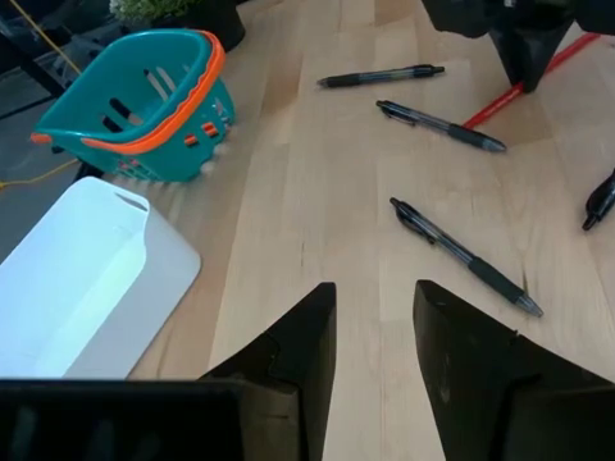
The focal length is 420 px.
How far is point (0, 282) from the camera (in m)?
0.370
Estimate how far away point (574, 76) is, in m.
0.341
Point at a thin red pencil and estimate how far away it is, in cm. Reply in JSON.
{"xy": [582, 44], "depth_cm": 35.5}
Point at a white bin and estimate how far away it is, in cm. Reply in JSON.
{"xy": [62, 319], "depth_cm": 42.2}
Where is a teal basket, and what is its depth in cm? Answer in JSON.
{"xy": [127, 113], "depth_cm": 57.7}
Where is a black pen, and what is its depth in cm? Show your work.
Position in the image: (409, 217)
Opposite edges: (391, 203), (541, 314)
Size in pixels = sqrt((541 - 391)^2 + (314 - 203)^2) = 187 px
Real size ≈ 13.6 cm
Depth = focal length * real size / size in pixels = 420 * 13.6 / 187 = 30.5 cm
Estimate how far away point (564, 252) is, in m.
0.267
